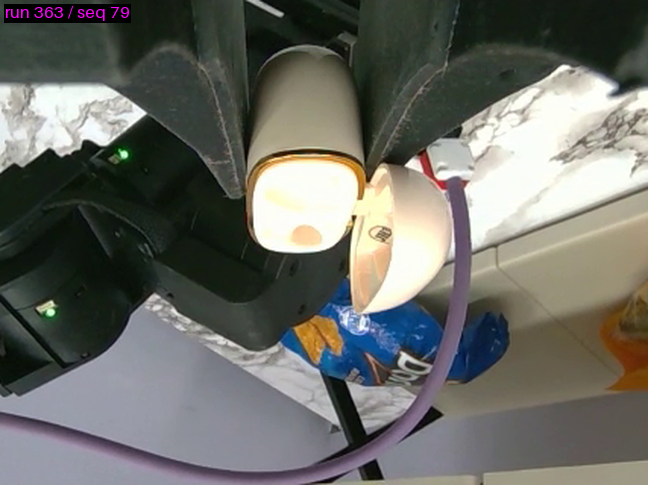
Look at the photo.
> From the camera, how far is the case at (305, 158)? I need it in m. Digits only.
0.103
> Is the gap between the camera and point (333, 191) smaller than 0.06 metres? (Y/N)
N
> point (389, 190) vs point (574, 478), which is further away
point (574, 478)
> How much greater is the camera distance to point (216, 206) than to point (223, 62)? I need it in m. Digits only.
0.169
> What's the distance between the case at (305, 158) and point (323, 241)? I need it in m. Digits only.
0.035
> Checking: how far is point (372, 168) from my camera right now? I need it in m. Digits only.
0.121
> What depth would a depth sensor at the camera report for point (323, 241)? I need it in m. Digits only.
0.135
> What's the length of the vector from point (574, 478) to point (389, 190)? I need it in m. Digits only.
0.336
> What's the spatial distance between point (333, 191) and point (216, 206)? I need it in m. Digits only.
0.131
